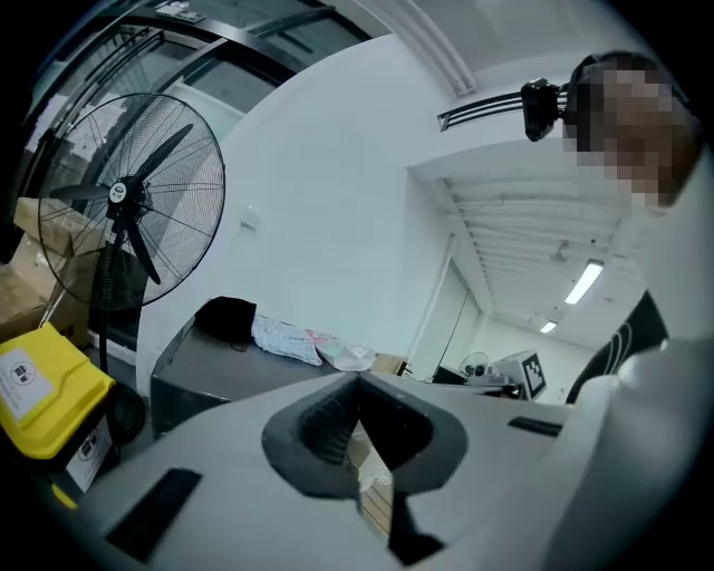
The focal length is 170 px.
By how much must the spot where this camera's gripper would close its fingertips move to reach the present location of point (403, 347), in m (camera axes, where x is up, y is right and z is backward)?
(-0.616, 0.521, -1.665)

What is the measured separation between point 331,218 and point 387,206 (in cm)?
53.0

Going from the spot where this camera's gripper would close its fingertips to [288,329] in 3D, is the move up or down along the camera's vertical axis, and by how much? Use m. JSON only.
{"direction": "down", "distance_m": 0.095}

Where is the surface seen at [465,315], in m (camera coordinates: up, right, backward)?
(-0.594, 2.357, -3.208)

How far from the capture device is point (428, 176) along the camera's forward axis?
4.398 ft

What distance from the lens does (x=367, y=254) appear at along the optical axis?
1.26 m

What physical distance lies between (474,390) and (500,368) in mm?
85

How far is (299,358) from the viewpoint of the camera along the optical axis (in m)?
0.45

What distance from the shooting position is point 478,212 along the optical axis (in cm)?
168.5

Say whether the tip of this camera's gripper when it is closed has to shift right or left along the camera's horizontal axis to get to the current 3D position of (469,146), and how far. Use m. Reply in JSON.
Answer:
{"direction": "right", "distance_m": 0.841}

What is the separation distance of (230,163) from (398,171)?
129.0 cm

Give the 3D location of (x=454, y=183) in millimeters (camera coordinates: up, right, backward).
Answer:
(1136, 1077, -1507)

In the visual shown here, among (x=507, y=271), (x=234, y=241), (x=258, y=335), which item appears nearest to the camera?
(x=258, y=335)

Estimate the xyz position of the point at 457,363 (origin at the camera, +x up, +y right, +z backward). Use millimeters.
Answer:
(-1751, 2361, -3348)

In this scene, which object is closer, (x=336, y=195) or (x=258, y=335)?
(x=258, y=335)

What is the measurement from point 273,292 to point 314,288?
252mm

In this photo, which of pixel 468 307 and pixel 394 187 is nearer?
pixel 394 187

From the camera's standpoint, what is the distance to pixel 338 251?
3.671 ft

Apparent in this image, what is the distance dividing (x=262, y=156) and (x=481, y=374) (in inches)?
49.09

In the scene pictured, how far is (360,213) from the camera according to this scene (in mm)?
1166

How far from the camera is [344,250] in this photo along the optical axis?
1.14m

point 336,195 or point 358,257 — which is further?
point 358,257

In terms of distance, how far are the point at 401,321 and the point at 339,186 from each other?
1.33 meters

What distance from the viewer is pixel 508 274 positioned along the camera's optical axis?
2.41 metres

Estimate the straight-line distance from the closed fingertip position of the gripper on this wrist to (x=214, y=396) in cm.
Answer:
27.3

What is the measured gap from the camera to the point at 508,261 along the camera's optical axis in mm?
2122

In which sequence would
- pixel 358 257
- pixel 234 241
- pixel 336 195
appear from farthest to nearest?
1. pixel 358 257
2. pixel 336 195
3. pixel 234 241
